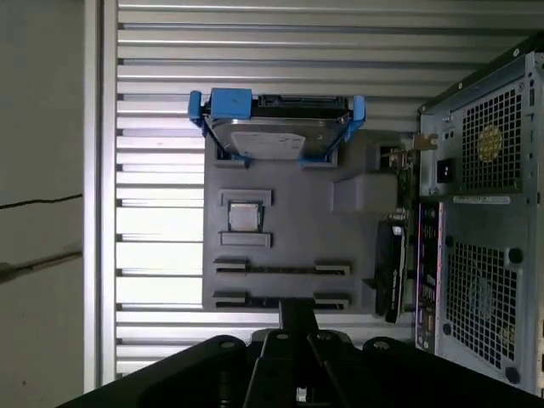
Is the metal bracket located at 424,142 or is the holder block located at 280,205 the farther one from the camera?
holder block
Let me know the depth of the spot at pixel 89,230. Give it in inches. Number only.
14.6
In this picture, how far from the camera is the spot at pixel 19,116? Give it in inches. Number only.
44.7
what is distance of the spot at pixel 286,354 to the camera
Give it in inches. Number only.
3.8
